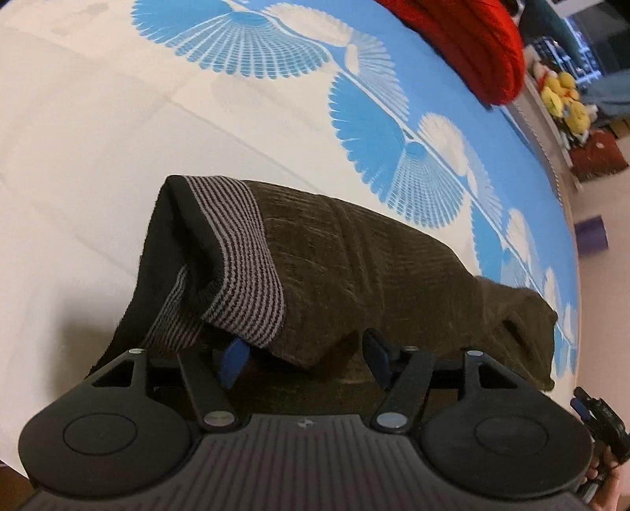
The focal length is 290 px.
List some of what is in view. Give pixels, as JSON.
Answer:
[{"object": "brown fabric", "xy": [374, 275]}]

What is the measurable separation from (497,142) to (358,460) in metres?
0.853

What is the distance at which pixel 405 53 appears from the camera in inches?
18.50

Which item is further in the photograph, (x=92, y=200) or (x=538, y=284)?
(x=538, y=284)

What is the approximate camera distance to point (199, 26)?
0.790ft

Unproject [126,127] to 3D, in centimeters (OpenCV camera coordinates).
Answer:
(-15.2, -11.4, 19.1)

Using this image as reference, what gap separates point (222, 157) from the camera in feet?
0.767

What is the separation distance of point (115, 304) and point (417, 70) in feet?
2.072

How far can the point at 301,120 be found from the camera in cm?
28.7

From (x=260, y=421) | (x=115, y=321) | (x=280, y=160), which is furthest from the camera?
(x=280, y=160)

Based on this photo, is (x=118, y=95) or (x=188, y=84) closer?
(x=118, y=95)

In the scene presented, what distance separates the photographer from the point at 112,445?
42 mm

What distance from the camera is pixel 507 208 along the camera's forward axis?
0.551 metres

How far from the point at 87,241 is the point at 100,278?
0.029 m

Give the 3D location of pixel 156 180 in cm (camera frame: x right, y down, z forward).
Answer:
(-11.9, -6.4, 20.1)

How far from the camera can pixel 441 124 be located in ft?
1.512

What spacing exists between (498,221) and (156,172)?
0.591 metres

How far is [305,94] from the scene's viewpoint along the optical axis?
298 millimetres
